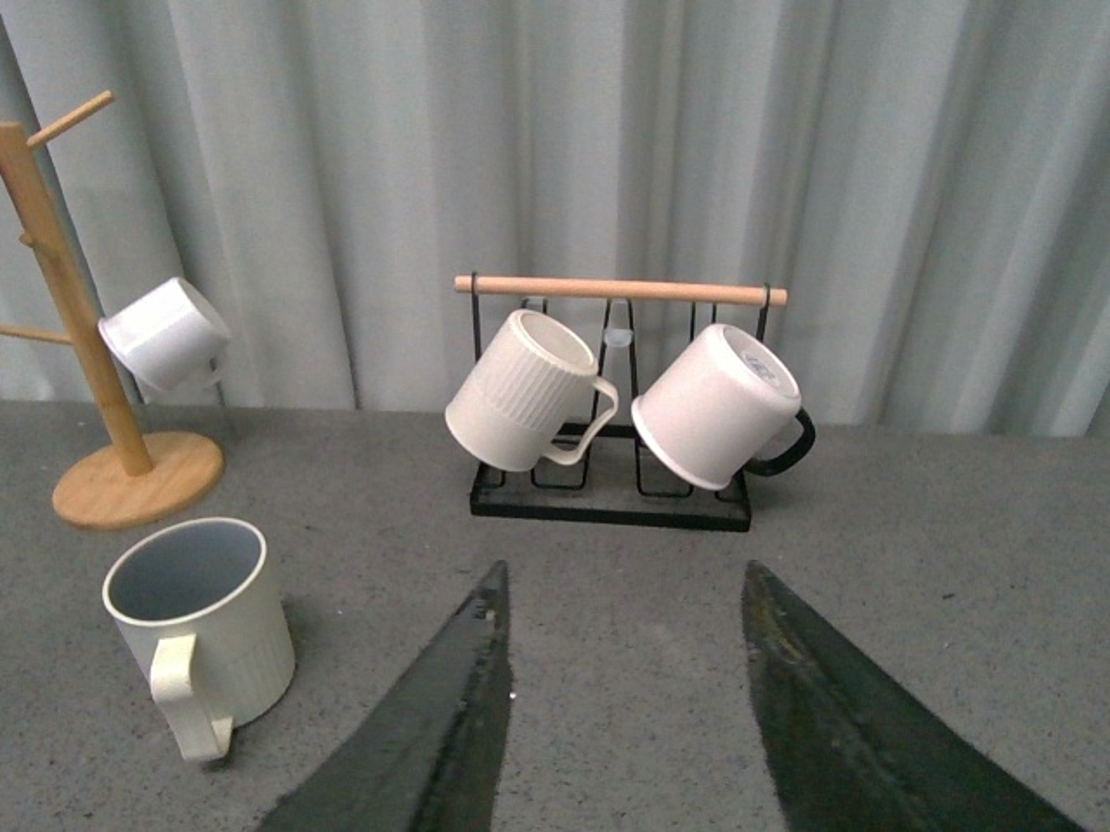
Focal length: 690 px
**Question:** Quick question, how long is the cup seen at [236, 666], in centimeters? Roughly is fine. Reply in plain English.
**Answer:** I'd guess 12 centimeters.

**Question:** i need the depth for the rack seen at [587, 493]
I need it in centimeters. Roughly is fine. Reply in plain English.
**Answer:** Around 58 centimeters.

